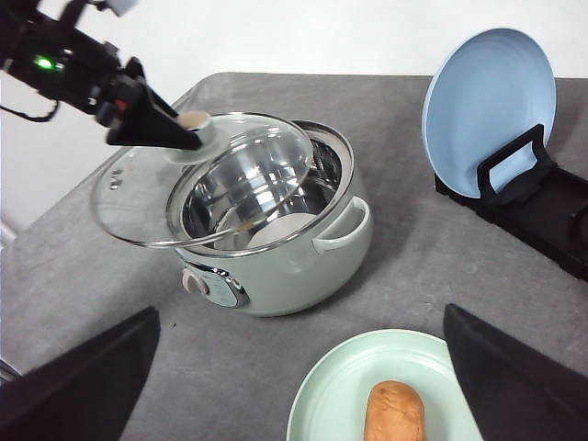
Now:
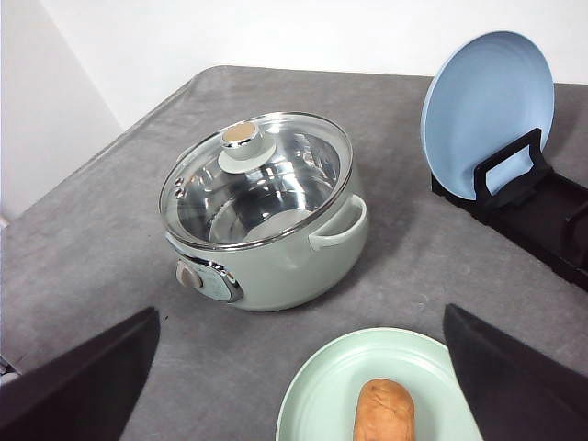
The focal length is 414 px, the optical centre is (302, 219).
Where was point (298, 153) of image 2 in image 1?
[299, 158]
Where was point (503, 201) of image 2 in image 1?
[507, 198]
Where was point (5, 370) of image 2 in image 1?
hidden
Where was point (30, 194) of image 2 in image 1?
[38, 206]
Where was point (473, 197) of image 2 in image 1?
[477, 196]
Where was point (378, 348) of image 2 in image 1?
[386, 350]
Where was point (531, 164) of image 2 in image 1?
[535, 160]
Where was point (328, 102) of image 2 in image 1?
[329, 105]
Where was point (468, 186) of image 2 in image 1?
[471, 184]
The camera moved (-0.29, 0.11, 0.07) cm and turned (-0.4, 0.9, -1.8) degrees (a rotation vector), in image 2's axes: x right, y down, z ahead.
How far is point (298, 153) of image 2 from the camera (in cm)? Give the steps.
Match in image 1: (299, 158)
Lens distortion: small
Without the rotation = (299, 158) rotated by (0.4, -0.9, 1.8) degrees = (294, 155)
Shift in x = 294 - 298 = -4 px, too small to triangulate
Depth ~ 56.2 cm
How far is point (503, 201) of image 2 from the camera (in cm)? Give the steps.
Match in image 1: (507, 198)
Lens distortion: small
Without the rotation = (507, 198) rotated by (0.4, -0.9, 1.8) degrees = (500, 202)
Shift in x = 500 - 503 = -3 px, too small to triangulate
Depth ~ 52.2 cm
